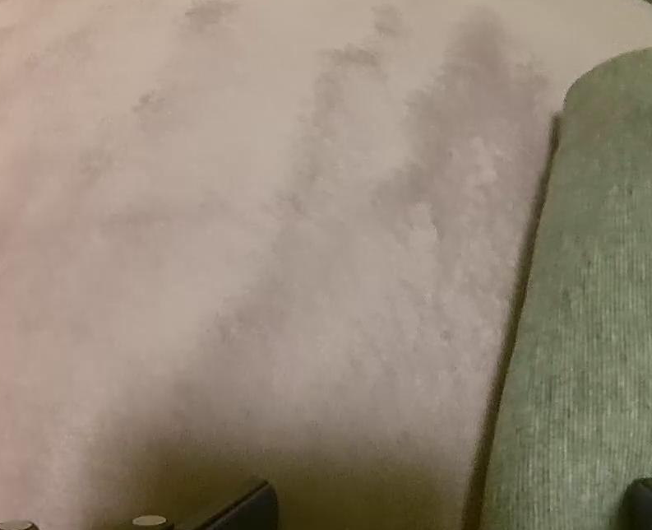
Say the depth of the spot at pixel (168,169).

21.5 centimeters

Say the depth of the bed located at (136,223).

20.1 centimeters

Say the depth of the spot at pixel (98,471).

15.6 centimeters

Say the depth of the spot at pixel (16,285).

18.2 centimeters

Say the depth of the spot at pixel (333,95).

24.9 centimeters

